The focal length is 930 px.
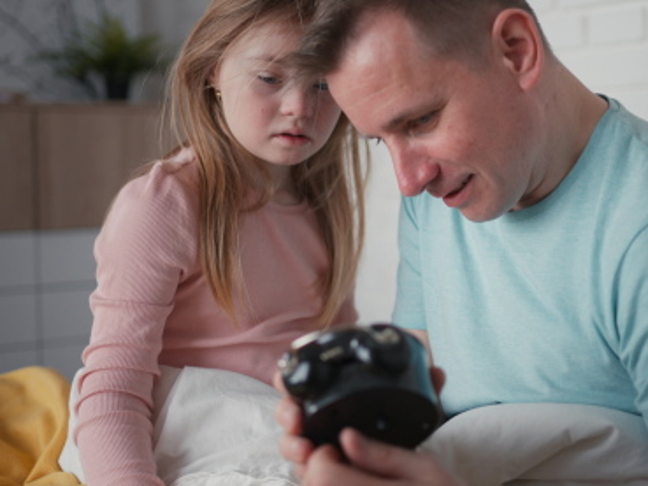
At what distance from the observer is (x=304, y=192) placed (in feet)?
4.87

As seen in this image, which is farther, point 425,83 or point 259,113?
point 259,113

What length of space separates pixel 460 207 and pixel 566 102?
0.59 feet

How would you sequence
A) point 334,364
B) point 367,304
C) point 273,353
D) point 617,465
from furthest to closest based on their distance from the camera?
point 367,304 > point 273,353 > point 617,465 > point 334,364

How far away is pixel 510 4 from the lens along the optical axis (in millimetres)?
1025

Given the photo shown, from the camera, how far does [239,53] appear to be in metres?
1.29

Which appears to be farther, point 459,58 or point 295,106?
point 295,106

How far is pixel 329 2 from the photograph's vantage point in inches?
40.1

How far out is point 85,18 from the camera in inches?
137

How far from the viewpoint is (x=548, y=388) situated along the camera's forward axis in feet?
3.44

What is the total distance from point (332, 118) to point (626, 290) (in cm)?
55

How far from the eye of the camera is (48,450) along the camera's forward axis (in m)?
1.28

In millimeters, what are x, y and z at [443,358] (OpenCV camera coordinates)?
(157, 152, 1222)

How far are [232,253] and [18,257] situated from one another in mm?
2036

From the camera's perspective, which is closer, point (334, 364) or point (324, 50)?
point (334, 364)

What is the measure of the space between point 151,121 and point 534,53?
2.40 m

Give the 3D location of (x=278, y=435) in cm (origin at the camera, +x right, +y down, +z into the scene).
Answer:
(-5, 23, 112)

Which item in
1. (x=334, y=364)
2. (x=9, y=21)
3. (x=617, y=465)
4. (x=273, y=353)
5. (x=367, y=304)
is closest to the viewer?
(x=334, y=364)

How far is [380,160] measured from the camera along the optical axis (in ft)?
8.99

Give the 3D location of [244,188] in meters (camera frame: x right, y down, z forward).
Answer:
(-0.11, -0.08, 1.37)

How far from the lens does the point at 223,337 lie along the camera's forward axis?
1331 mm

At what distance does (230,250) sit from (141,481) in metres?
0.35

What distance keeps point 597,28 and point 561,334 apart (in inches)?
47.0
